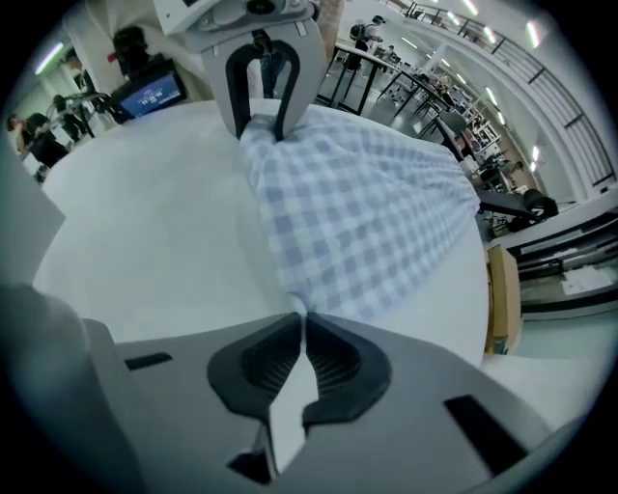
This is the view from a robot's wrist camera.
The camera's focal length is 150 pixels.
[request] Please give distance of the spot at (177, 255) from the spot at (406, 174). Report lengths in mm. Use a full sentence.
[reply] The vector from the spot at (177, 255) to the spot at (406, 174) has a length of 258 millimetres.
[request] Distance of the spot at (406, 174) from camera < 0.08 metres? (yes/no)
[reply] no
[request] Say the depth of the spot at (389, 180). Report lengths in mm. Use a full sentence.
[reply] Along the camera's viewing axis, the spot at (389, 180) is 146 millimetres out.
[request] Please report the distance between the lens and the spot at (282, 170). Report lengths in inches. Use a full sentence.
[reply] The range from the camera to the spot at (282, 170) is 4.8 inches.
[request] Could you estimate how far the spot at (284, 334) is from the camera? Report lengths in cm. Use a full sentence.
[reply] Seen from the camera, the spot at (284, 334) lies at a depth of 8.1 centimetres.
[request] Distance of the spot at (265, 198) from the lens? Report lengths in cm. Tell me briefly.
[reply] The spot at (265, 198) is at a depth of 11.5 centimetres.
